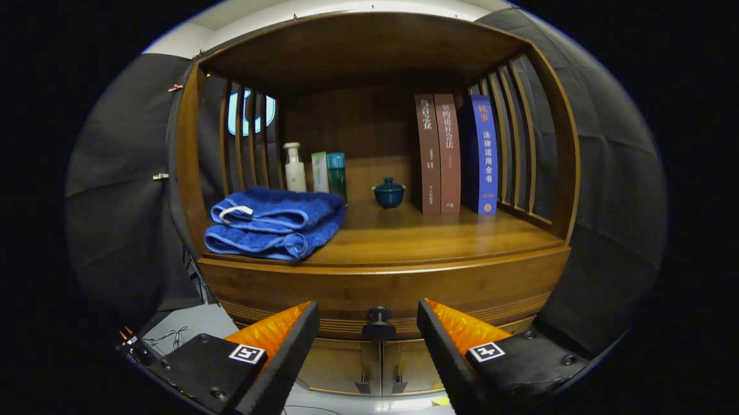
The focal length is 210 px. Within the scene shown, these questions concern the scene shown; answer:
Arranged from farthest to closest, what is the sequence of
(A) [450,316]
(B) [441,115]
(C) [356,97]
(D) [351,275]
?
(C) [356,97]
(B) [441,115]
(D) [351,275]
(A) [450,316]

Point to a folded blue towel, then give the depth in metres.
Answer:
(274, 222), 0.241 metres

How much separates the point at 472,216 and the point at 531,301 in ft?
0.670

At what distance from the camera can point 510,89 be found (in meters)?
0.288

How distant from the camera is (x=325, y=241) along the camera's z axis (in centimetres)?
26.4

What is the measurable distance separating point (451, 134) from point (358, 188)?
29.0cm

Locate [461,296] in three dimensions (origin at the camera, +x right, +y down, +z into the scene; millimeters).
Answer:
(105, 115, 201)

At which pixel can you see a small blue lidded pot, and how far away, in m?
(388, 194), 0.423 m

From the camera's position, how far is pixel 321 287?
20.9 centimetres

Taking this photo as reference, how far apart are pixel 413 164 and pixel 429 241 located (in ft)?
1.046

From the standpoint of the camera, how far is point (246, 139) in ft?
1.239

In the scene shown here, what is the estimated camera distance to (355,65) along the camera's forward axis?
35.1cm

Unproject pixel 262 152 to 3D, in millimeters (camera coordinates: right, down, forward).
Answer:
(-248, -152, 428)

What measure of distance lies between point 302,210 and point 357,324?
0.175 metres

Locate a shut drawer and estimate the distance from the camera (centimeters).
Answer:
(376, 291), 20.6 centimeters

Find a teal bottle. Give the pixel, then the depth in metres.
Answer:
[337,174], 0.434 metres

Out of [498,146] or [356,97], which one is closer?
[498,146]

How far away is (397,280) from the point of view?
20.1 cm

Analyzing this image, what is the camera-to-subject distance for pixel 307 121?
0.515 metres

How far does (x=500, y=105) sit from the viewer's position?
0.331 m

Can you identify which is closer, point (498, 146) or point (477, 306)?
point (477, 306)

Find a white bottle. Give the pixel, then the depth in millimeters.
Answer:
(294,167), 433 millimeters
